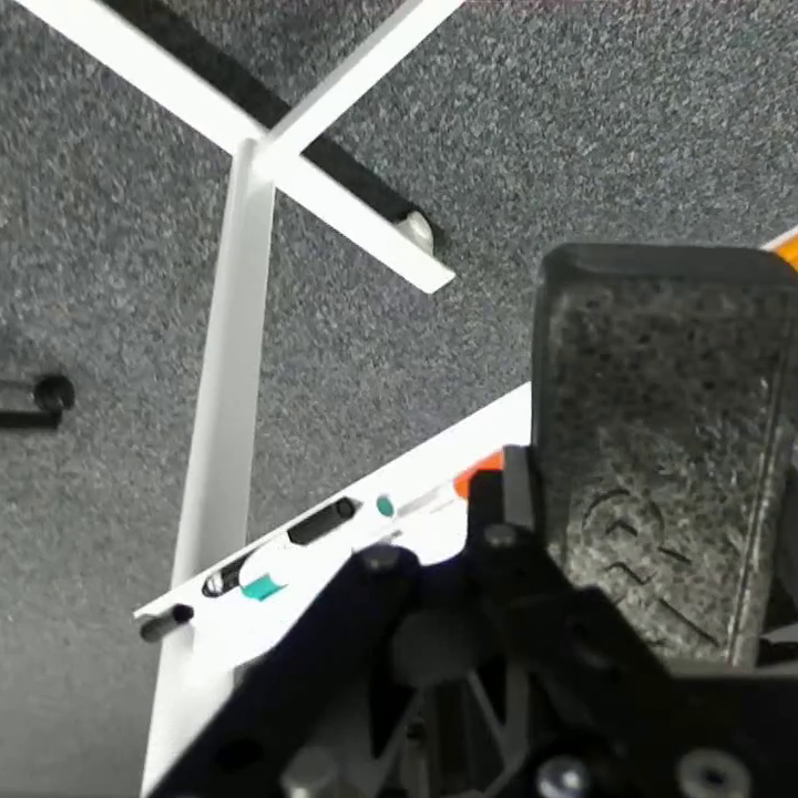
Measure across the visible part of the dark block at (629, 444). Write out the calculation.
Actual size ≈ 4.9 cm
Edges: (531, 434), (789, 462)
Size in pixels = √((789 − 531)² + (462 − 434)²) = 260 px
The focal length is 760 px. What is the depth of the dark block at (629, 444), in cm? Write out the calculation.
Depth = focal length × actual size ÷ size in pixels = 760 × 4.9 ÷ 260 = 14.3 cm
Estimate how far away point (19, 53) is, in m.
0.97
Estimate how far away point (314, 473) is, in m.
1.82
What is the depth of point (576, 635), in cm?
9.5
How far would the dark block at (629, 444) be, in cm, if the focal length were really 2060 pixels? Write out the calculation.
Depth = focal length × actual size ÷ size in pixels = 2060 × 4.9 ÷ 260 = 38.8 cm
